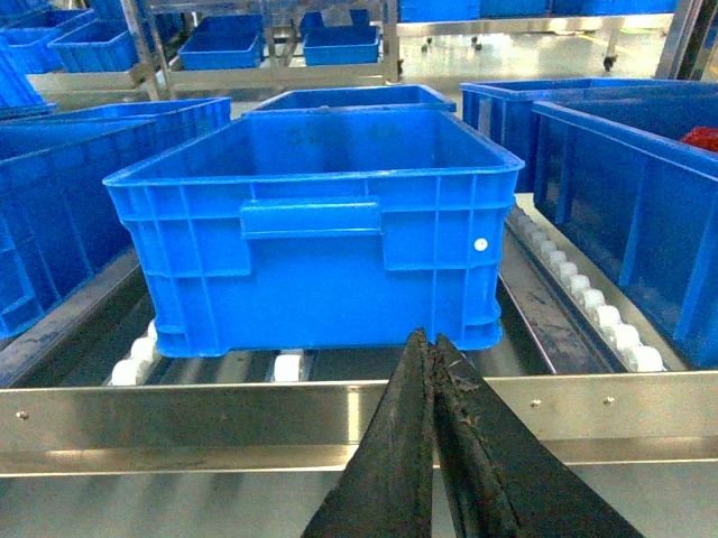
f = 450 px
How far into the scene is the spot at <652, 182>, counting from the camera? Answer: It's 41.4 centimeters away.
What is the depth value of the rail located at <169, 420>? Answer: The rail located at <169, 420> sits about 34.6 centimeters away.
Estimate the camera's range to the spot at <399, 404>. Answer: 7.6 centimeters, roughly.
I'm checking: the spot at <167, 341> further than 90 centimeters from the camera? Answer: No
How far would I have to move to get from the spot at <256, 450> to the spot at <652, 182> in a straight line? Answer: About 42.3 centimeters, straight-line.
